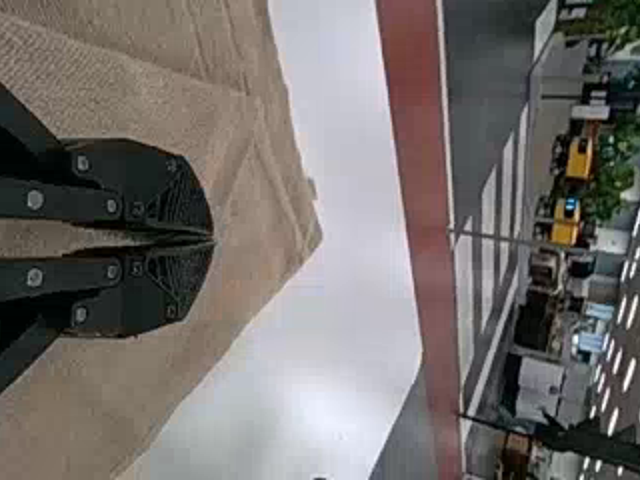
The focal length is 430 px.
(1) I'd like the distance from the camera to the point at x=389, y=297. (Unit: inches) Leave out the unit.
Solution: 24.4
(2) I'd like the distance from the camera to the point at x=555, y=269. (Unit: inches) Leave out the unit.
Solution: 290.2
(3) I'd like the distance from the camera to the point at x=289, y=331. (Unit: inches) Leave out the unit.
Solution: 16.8
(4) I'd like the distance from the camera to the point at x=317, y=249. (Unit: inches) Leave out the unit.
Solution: 17.4
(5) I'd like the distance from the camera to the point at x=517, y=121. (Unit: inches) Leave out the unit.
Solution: 209.4
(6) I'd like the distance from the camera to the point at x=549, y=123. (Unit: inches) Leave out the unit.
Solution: 296.6
